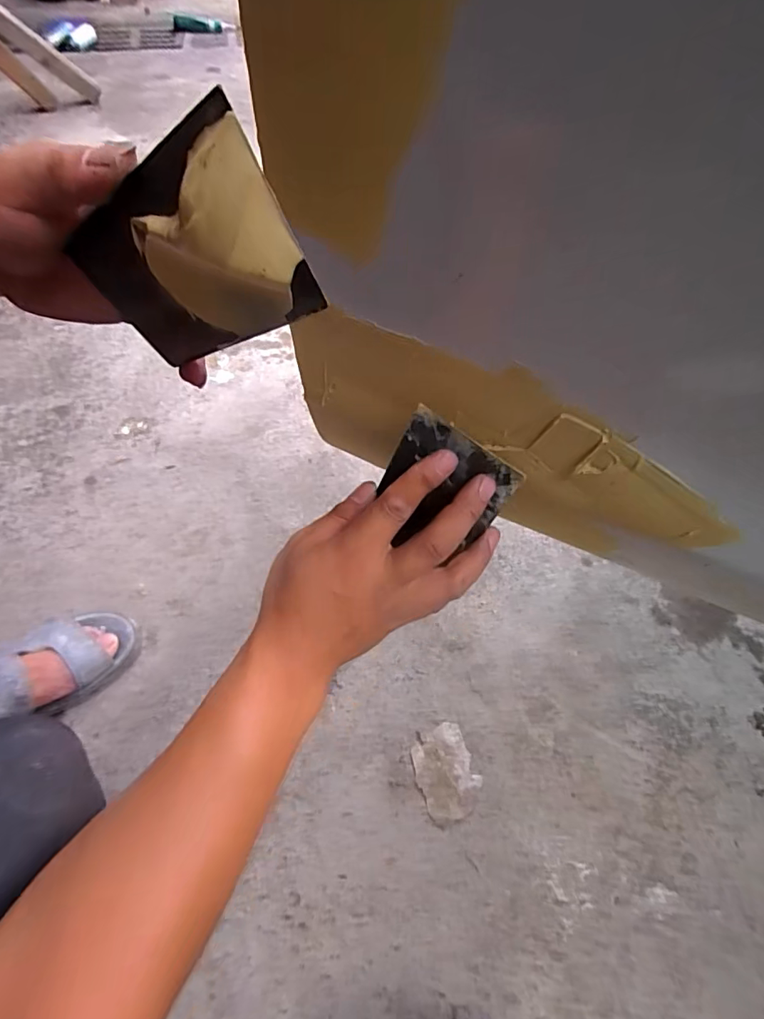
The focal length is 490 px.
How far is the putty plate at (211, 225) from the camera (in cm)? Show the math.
Endpoints: (214, 88), (322, 310)
True size ≈ 10.8 cm
Size in the image = √((322 - 214)² + (310 - 88)²) = 247 px
Distance from the camera = focal length · true size / size in the image = 490 · 10.8 / 247 = 21.4 cm
